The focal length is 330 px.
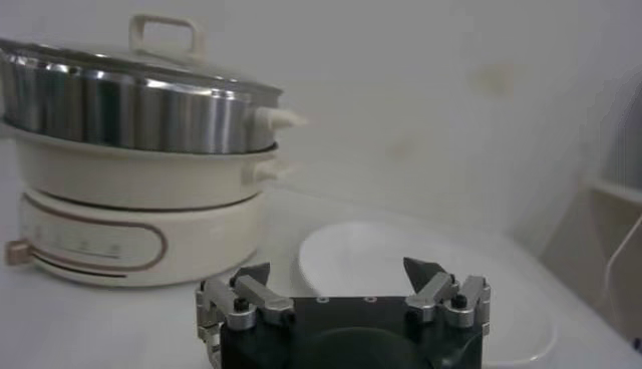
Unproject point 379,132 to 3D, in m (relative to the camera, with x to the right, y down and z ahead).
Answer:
(0.125, -0.129, 0.740)

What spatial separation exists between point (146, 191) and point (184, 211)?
4.1cm

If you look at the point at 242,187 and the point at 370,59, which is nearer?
the point at 242,187

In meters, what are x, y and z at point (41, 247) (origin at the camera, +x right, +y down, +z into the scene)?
(-0.277, 0.056, 0.321)

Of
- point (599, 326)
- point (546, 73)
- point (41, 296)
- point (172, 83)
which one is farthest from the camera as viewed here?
point (546, 73)

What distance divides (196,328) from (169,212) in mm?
114

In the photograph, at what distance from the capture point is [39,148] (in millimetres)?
291

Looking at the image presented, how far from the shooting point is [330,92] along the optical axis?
2.415 ft

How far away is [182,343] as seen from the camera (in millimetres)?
286

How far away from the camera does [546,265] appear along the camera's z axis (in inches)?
29.34

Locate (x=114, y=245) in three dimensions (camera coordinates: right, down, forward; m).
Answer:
(-0.200, 0.052, 0.315)

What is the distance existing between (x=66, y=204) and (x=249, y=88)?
0.20 m

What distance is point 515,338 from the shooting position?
34.8 centimetres

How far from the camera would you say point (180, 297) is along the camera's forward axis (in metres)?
0.34

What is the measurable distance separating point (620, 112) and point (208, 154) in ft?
2.66

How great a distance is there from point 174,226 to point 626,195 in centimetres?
75.6

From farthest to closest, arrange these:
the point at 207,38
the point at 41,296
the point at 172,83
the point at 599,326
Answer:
the point at 207,38 > the point at 599,326 > the point at 41,296 > the point at 172,83

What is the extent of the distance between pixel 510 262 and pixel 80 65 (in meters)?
0.67

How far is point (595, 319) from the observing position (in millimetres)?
440

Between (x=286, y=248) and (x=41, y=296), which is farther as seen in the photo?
(x=286, y=248)

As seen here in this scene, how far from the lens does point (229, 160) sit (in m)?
0.34

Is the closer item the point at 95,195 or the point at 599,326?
the point at 95,195

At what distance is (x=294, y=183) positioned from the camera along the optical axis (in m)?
0.79
